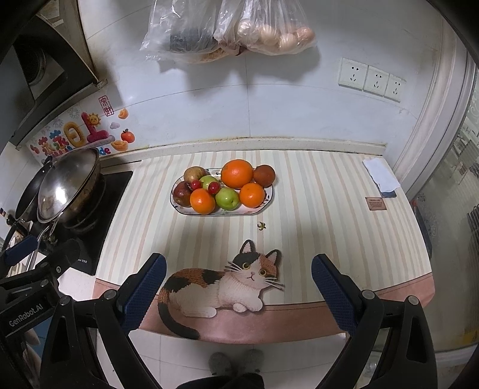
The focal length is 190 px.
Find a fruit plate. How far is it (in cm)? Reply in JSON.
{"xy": [220, 212], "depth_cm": 46.6}
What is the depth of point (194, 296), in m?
0.354
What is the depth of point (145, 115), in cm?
50.3
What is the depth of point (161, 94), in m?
0.446
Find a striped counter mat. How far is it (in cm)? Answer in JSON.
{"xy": [314, 209], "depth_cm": 45.6}
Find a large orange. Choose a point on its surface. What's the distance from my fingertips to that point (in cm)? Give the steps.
Where the fingertips would meet: pixel (239, 254), depth ≈ 12.9 cm
Large orange: pixel (237, 174), depth ≈ 45.3 cm
Ahead = object depth − fingertip depth = 45.3 − 12.9 = 32.4 cm
Right of the fingertips ≈ -0.1 cm
Down from the fingertips ≈ -10.8 cm
Total distance = √(ahead² + right² + down²) = √(32.4² + (-0.1)² + (-10.8)²) = 34.2 cm
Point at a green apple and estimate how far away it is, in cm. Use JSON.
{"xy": [227, 198], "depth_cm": 43.0}
